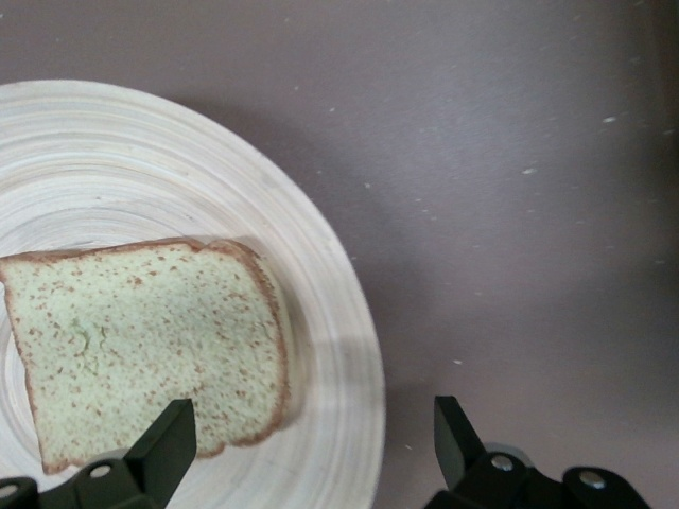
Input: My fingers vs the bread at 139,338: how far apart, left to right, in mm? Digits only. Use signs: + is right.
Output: -87
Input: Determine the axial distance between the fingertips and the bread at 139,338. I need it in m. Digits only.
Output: 0.037
